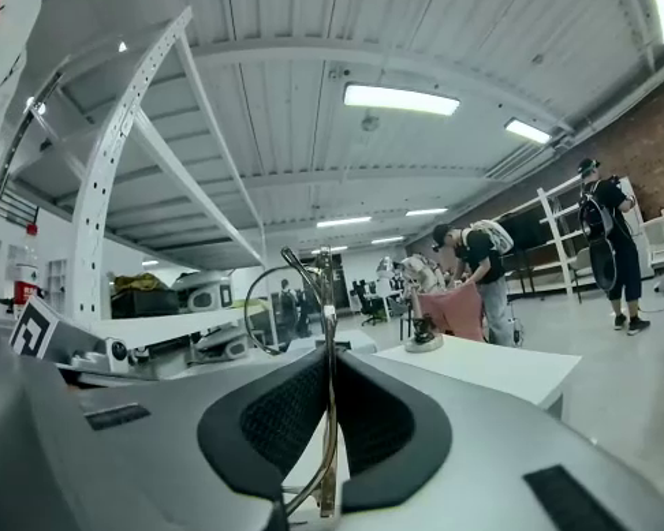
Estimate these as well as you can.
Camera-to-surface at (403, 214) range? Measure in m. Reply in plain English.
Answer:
The z-distance from the camera to the surface at (403, 214) is 4.82 m.
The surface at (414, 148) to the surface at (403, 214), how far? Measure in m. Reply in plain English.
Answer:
The Euclidean distance from the surface at (414, 148) to the surface at (403, 214) measures 2.24 m.
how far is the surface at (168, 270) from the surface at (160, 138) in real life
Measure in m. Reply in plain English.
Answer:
Measured point to point, the surface at (160, 138) and the surface at (168, 270) are 5.32 m apart.
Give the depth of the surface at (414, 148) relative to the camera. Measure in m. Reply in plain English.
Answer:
Looking through the camera, the surface at (414, 148) is about 2.71 m away.
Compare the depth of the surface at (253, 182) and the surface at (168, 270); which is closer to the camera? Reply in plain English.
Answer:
Between the surface at (253, 182) and the surface at (168, 270), the one closer to the camera is the surface at (253, 182).
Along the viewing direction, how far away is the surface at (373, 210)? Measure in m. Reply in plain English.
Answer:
In this image, the depth of the surface at (373, 210) is roughly 4.76 m.
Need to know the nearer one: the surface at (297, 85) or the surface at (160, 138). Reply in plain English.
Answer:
Of the surface at (297, 85) and the surface at (160, 138), the one in front from the camera's view is the surface at (160, 138).
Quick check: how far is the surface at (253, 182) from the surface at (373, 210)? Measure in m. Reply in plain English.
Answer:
The direct distance between the surface at (253, 182) and the surface at (373, 210) works out to 2.96 m.
